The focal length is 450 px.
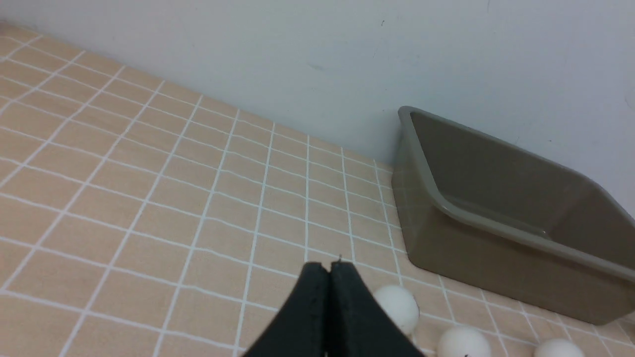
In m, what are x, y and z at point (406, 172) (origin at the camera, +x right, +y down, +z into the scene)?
(0.100, -0.013, 0.515)

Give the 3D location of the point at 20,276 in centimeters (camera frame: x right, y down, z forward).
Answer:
(-18.9, 5.8, 28.4)

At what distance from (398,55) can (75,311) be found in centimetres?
43.8

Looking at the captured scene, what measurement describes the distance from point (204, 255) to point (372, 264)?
0.164 m

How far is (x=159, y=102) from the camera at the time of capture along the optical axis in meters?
0.522

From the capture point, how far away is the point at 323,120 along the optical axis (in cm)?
60.5

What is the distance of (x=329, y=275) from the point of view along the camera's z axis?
0.105m

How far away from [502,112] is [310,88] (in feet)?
0.827

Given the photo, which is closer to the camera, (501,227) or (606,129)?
(501,227)

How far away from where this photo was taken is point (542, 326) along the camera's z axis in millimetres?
464

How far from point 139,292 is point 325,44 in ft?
1.200

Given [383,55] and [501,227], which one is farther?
[383,55]

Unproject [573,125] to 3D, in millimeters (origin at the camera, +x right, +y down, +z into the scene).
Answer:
(334, -77, 592)

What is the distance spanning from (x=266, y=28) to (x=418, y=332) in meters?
0.381

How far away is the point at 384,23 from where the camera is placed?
0.529 metres

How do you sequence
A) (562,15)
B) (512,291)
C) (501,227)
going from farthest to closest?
(562,15), (512,291), (501,227)

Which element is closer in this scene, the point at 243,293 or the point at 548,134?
the point at 243,293

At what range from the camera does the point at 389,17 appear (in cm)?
52.5

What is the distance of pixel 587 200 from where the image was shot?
23.61 inches

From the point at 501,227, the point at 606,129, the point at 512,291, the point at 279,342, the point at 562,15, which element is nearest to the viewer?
the point at 279,342

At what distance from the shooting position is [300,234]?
16.87 inches

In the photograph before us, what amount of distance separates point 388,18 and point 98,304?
42.3 cm

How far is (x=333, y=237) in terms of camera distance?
0.443 meters
